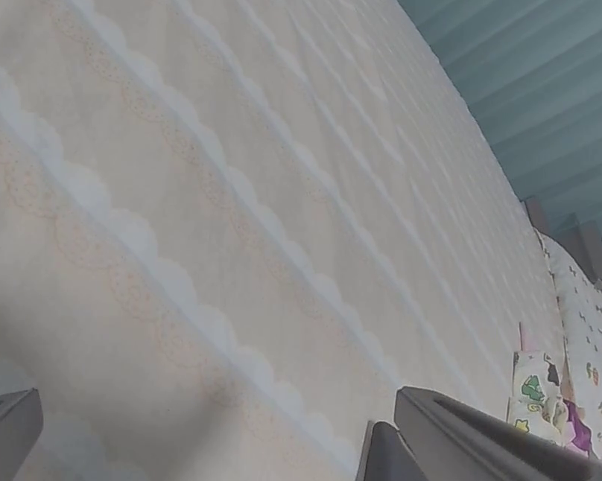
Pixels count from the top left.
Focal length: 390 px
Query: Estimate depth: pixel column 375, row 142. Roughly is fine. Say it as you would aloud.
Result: Thirty-nine centimetres
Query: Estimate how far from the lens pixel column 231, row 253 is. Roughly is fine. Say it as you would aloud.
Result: Nineteen centimetres
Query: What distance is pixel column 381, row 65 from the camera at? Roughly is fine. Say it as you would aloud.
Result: Fifty-three centimetres
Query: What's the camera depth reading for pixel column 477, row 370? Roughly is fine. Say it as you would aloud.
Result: Forty-three centimetres
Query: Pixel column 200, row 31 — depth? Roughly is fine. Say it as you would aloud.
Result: Twenty-three centimetres
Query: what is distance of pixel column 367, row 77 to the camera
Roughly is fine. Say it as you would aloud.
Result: Forty-five centimetres
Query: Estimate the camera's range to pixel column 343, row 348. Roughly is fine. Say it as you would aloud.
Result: Twenty-four centimetres
